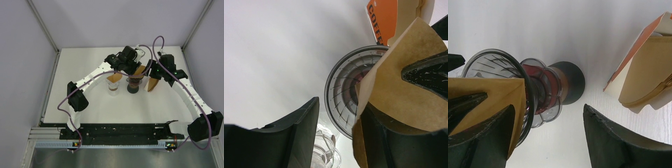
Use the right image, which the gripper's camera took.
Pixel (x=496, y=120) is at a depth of 0.101 m.
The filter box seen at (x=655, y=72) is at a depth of 0.221 m.
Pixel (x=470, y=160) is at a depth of 0.065 m.
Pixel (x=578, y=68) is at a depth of 0.337 m.
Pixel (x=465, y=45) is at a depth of 0.473 m.
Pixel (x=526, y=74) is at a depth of 0.148 m.
